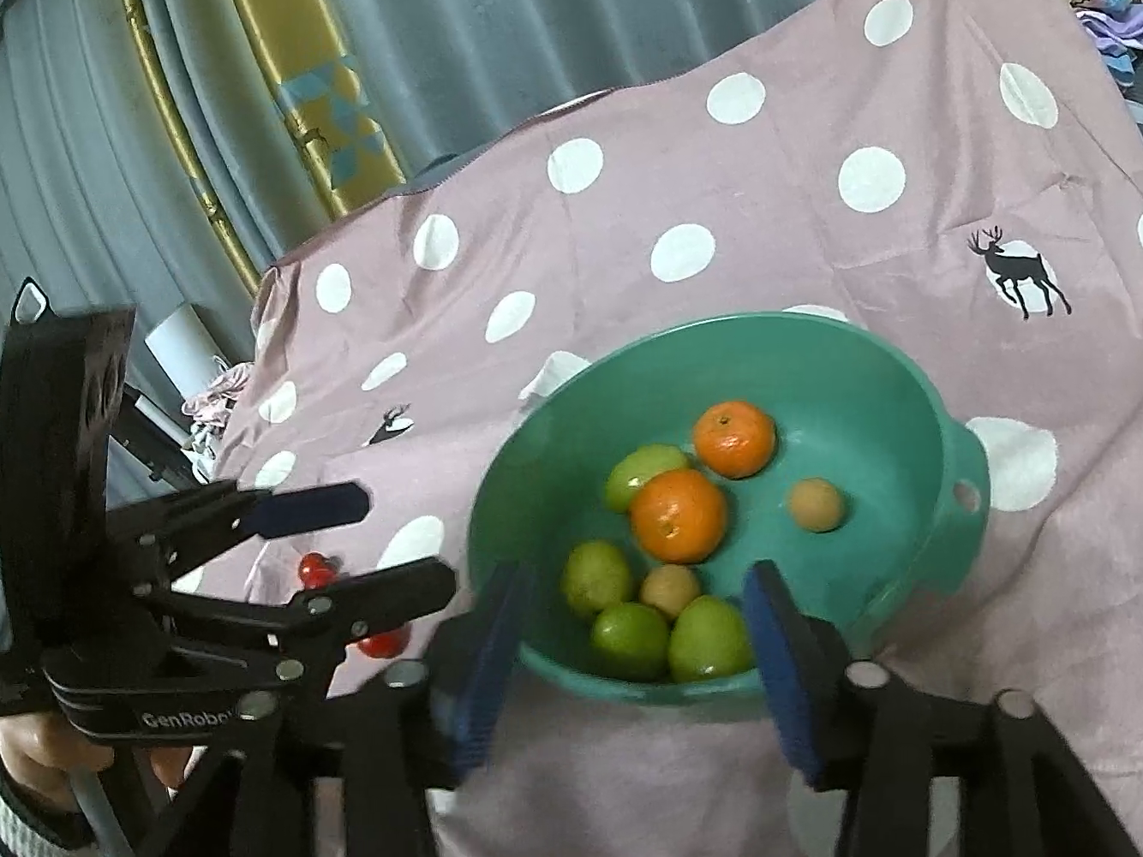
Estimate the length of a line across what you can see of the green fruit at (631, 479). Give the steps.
True size ≈ 4.8 cm
Endpoints: (605, 498), (677, 447)
Size in pixels = √((677 − 605)² + (498 − 447)²) = 88 px
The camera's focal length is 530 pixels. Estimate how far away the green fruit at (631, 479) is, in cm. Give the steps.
Depth = focal length × true size / size in pixels = 530 × 4.8 / 88 = 28.9 cm
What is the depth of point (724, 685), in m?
0.13
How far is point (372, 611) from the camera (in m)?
0.13
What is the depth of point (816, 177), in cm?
43.7
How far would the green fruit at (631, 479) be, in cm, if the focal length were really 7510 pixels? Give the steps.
Depth = focal length × true size / size in pixels = 7510 × 4.8 / 88 = 409.6 cm
